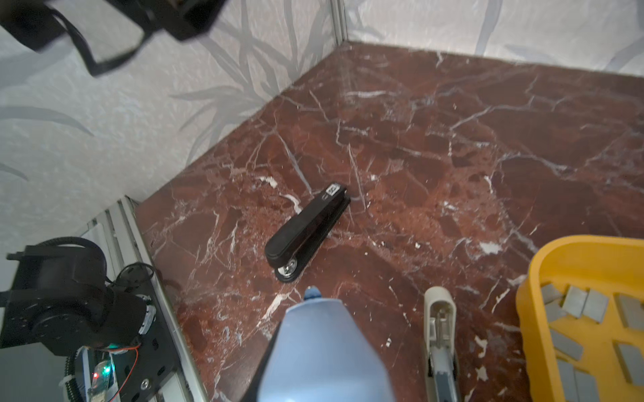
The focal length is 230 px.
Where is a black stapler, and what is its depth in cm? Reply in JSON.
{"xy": [291, 246], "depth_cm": 27.7}
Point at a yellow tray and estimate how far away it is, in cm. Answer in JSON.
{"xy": [569, 263], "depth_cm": 21.1}
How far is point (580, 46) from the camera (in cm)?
39.1
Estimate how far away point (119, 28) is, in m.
0.409
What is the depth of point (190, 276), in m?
0.355
